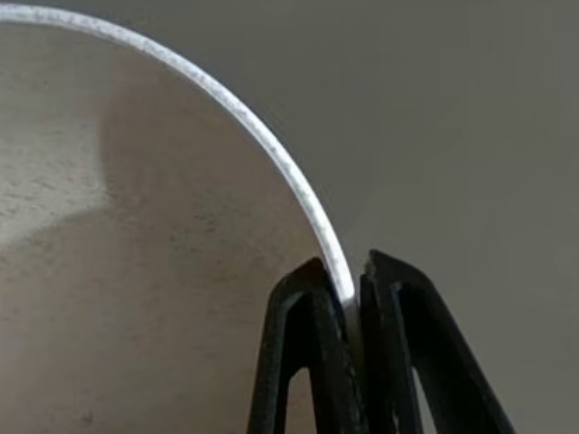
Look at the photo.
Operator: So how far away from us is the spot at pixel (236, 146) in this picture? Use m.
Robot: 0.151 m
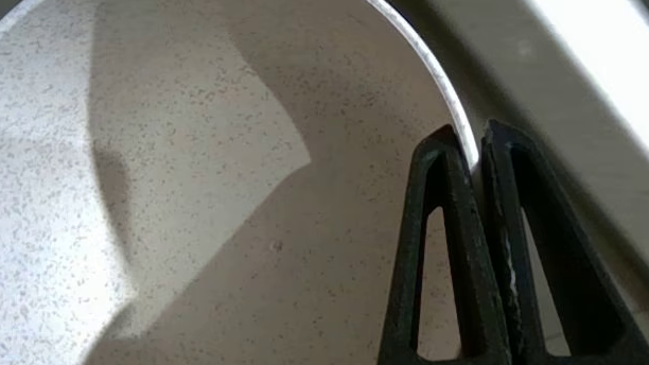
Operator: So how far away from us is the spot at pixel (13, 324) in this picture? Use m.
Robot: 0.165 m
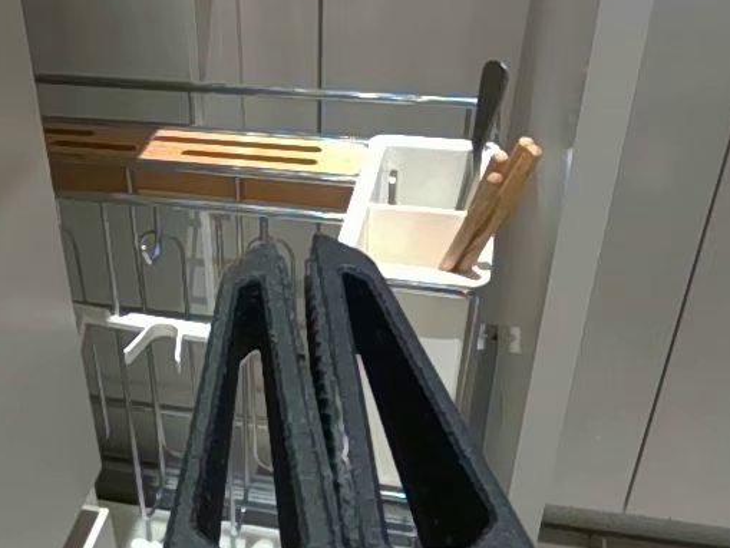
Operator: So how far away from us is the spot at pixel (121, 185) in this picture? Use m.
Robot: 0.599 m
